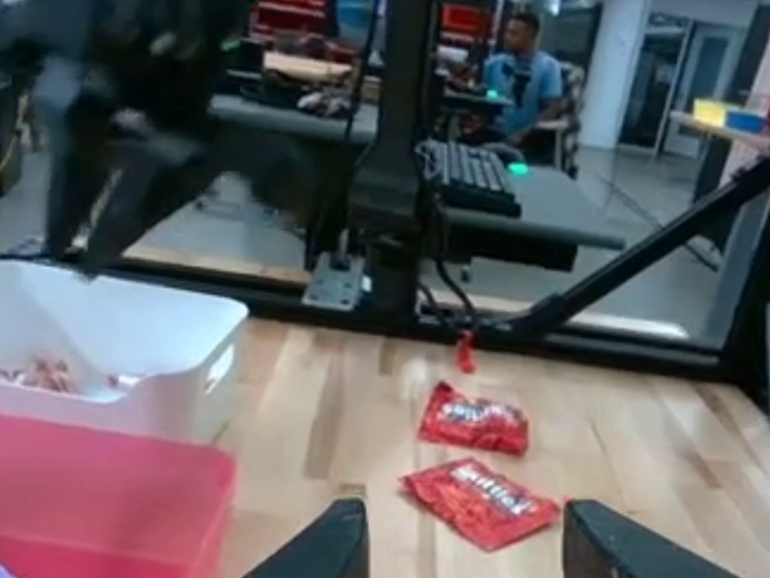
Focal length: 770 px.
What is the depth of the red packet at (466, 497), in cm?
51.7
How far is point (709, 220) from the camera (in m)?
0.709
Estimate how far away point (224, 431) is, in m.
0.537
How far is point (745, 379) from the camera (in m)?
0.764
